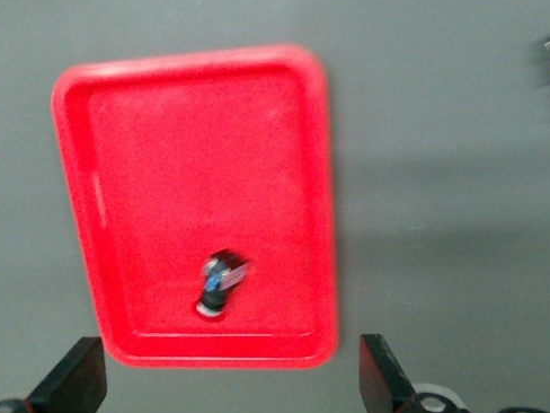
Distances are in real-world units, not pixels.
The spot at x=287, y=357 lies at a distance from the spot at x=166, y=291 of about 15.5 cm.
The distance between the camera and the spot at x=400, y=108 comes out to 41.4 cm.
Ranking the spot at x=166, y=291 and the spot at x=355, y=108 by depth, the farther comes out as the spot at x=166, y=291.
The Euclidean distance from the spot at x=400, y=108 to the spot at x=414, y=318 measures 22.4 cm.
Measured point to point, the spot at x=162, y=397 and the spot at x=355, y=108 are 41.6 cm apart.
